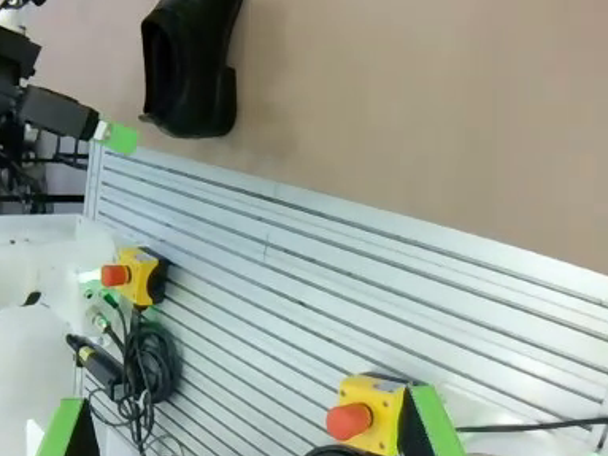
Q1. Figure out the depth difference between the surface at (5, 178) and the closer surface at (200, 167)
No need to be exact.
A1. I'd say 228 cm.

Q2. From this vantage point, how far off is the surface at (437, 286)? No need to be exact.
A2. About 62 cm.

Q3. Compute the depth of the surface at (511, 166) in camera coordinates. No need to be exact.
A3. I'd say 43 cm.

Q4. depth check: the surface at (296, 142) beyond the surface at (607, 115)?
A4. yes

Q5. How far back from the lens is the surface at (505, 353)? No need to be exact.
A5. Looks like 57 cm.

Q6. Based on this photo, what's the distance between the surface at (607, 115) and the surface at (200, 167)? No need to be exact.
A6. That's roughly 63 cm.

